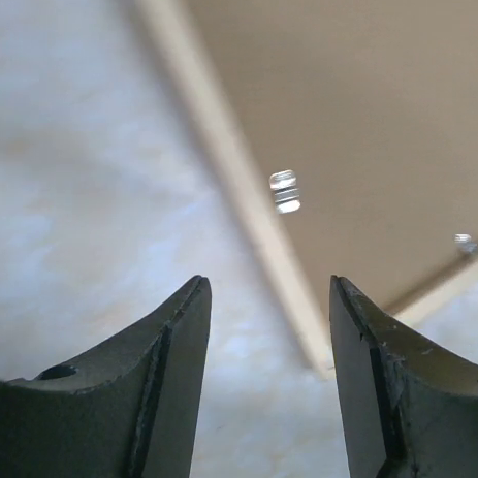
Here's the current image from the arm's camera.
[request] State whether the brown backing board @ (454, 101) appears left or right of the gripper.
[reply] Right
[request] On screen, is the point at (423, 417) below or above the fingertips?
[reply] Below
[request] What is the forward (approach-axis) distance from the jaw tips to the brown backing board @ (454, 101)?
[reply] Around 6.5 in
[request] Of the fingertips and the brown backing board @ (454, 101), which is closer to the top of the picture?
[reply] The brown backing board @ (454, 101)
